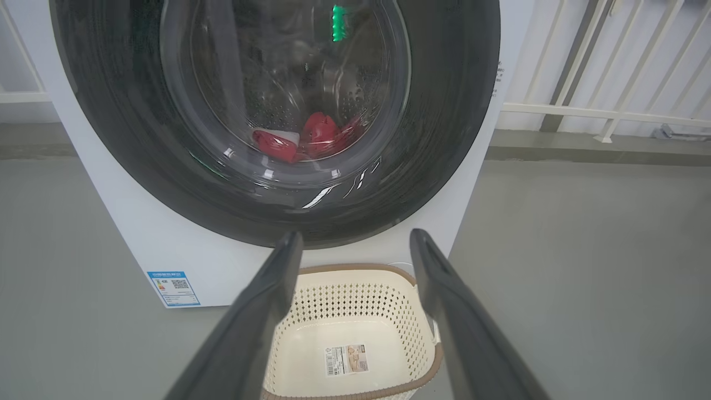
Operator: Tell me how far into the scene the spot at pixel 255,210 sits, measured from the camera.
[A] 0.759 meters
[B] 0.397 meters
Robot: [B]
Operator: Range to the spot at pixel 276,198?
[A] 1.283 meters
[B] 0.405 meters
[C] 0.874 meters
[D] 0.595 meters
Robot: [B]
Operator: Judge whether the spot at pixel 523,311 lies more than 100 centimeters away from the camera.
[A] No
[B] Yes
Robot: [A]
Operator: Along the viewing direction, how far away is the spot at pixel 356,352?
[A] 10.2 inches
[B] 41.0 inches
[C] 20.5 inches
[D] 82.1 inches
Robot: [C]
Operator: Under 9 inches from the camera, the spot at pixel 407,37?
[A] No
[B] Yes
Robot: [A]
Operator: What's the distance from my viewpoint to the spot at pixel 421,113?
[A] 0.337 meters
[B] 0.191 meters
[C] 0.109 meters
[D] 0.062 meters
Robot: [A]
